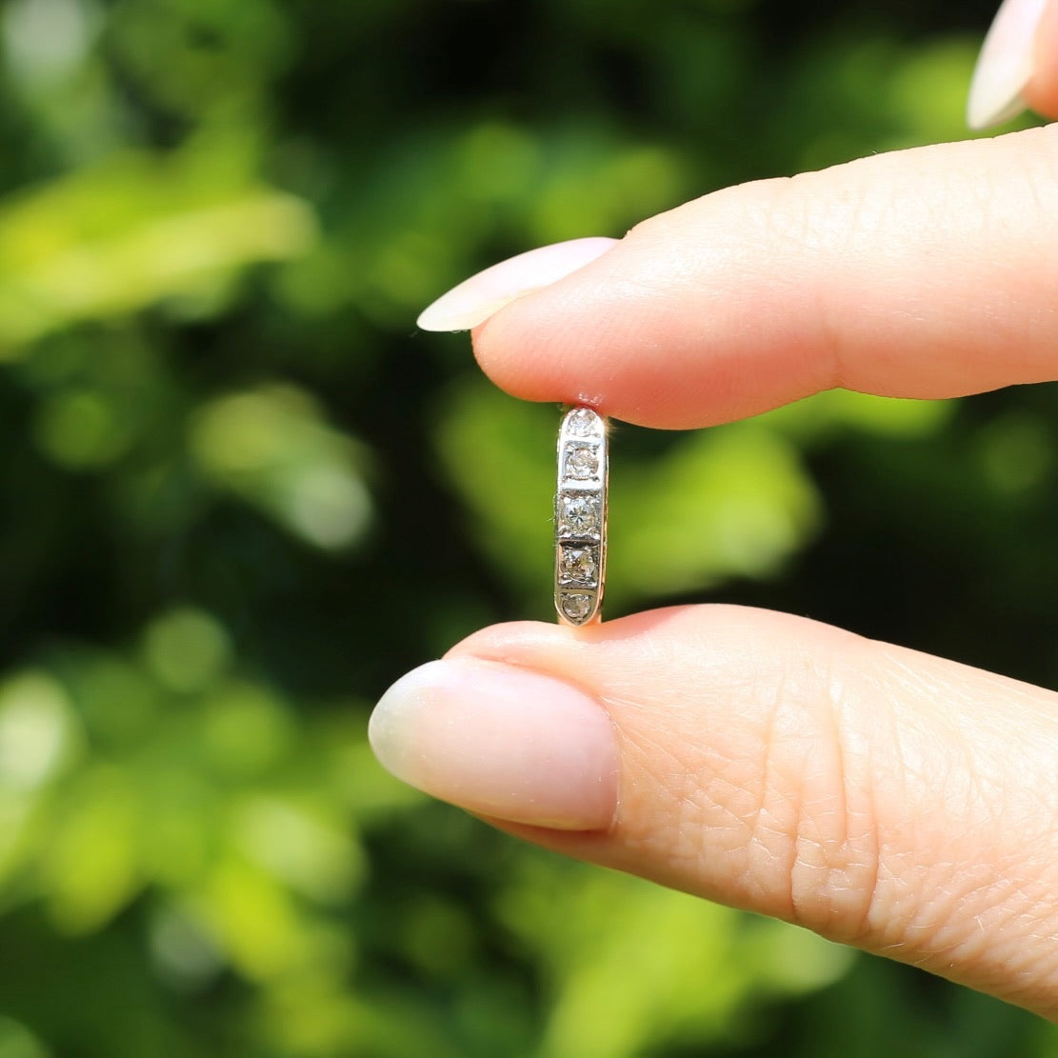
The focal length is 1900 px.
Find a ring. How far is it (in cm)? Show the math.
Position in the image: (580, 517)
Edge pixels: (578, 623), (584, 408)
Span in pixels = √((584 − 578)² + (623 − 408)²) = 215 px
True span ≈ 1.8 cm
Depth = focal length × true span / span in pixels = 1900 × 1.8 / 215 = 15.9 cm
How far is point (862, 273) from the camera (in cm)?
15.9
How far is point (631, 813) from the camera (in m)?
0.157
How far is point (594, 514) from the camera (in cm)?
15.3
